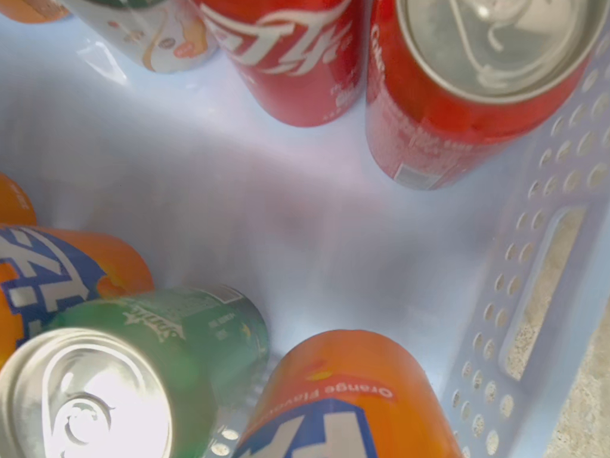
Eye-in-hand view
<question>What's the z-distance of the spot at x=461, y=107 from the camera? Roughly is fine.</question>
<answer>Roughly 11 cm.</answer>
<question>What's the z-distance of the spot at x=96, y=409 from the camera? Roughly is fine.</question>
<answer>Roughly 12 cm.</answer>
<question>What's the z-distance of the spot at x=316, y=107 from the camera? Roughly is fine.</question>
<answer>Roughly 20 cm.</answer>
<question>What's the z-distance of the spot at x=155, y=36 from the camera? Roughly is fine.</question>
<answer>Roughly 20 cm.</answer>
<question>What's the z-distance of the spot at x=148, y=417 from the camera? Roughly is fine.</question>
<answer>Roughly 12 cm.</answer>
